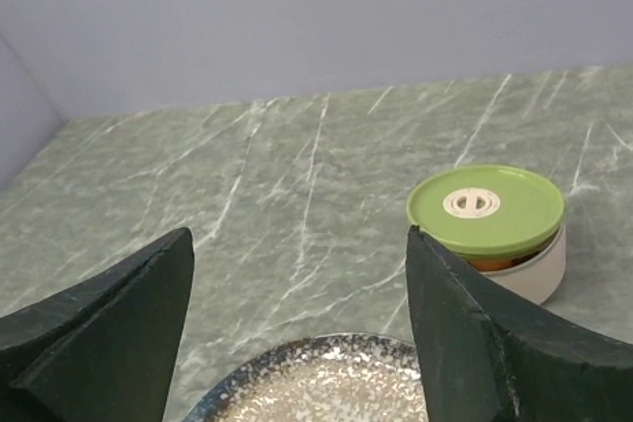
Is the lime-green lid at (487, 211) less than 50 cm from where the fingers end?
yep

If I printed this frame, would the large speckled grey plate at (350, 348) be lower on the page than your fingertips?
yep

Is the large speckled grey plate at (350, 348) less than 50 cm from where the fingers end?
yep

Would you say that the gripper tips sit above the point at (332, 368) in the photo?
yep

